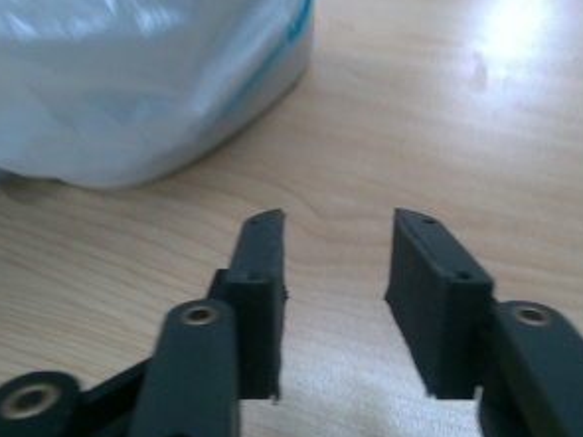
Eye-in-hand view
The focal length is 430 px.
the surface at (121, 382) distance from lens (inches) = 2.6
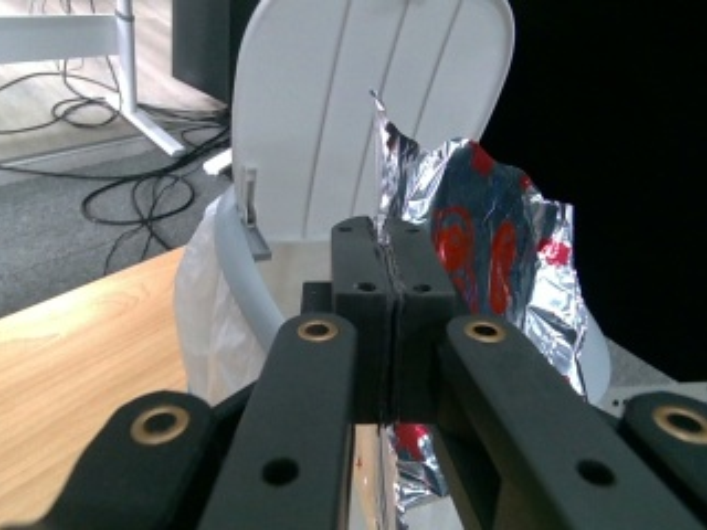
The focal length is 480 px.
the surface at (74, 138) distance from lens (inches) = 67.4
